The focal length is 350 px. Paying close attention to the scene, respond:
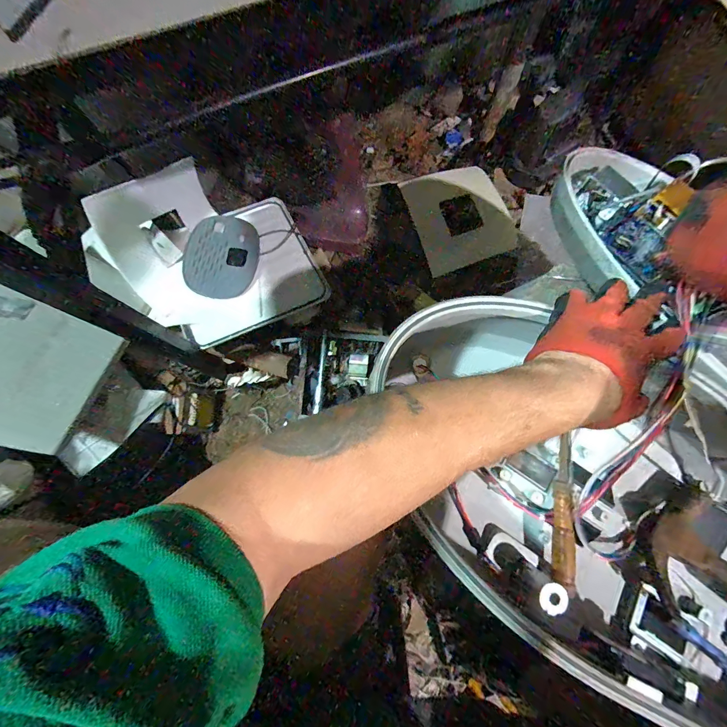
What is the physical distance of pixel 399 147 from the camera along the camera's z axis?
956 millimetres

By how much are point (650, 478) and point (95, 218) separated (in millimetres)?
929

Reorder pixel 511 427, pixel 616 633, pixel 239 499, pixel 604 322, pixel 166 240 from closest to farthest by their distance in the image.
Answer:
pixel 239 499
pixel 511 427
pixel 604 322
pixel 616 633
pixel 166 240

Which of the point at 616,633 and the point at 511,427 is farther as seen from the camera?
the point at 616,633

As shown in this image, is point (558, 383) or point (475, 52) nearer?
point (558, 383)

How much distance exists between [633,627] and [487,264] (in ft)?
2.450

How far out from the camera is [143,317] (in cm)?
65.0

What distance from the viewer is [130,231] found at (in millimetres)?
678

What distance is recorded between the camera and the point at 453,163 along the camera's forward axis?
3.205 ft

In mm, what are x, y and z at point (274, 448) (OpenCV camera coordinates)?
(-52, 49, 202)

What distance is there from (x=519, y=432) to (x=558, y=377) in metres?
0.057

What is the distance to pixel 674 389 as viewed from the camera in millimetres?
324

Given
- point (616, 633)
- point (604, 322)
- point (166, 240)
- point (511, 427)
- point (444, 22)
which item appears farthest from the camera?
point (444, 22)

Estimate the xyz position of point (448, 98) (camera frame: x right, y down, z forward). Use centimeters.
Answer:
(22.0, -68.8, 90.3)

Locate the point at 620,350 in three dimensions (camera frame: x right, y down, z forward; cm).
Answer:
(20.6, -1.0, 27.9)

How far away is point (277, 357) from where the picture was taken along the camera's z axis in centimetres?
70.9

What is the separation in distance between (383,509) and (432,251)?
2.664 ft

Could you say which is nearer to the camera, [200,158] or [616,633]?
[616,633]

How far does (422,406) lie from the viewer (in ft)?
0.751

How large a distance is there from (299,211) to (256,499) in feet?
2.543

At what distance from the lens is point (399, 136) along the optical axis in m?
0.943

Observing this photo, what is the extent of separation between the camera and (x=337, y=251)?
853 mm

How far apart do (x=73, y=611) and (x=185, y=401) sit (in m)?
0.689
